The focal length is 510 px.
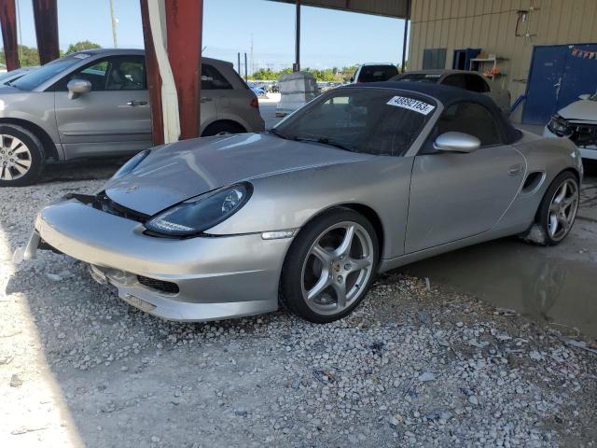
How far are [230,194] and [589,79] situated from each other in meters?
13.3

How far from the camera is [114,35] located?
153 feet

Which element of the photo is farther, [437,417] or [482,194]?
[482,194]

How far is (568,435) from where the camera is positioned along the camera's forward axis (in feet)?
7.00

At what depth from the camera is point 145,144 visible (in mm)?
6574

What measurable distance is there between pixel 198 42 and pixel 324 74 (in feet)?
185

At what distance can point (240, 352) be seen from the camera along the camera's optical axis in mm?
2658

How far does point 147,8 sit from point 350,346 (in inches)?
159

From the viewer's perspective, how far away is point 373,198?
2.95 m

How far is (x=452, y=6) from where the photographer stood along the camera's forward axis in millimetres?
15852

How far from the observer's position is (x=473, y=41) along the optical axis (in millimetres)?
15562

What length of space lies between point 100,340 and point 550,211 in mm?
3593

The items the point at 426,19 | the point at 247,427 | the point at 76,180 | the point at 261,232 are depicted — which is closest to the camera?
the point at 247,427

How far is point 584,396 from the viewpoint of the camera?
2.39 metres

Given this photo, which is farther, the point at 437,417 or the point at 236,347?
the point at 236,347

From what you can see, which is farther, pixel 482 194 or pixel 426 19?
pixel 426 19

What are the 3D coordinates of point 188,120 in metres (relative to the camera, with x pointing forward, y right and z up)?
(5.38, -1.16, 1.09)

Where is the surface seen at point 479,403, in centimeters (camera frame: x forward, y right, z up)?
(231, 82, -81)

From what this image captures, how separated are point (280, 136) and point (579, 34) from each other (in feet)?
40.8

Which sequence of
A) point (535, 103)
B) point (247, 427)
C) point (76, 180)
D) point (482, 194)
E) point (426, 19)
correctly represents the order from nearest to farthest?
point (247, 427) < point (482, 194) < point (76, 180) < point (535, 103) < point (426, 19)

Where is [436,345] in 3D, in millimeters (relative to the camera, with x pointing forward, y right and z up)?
(2766, 745, -660)

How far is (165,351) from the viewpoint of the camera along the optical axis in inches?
104

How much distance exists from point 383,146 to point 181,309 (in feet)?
5.36
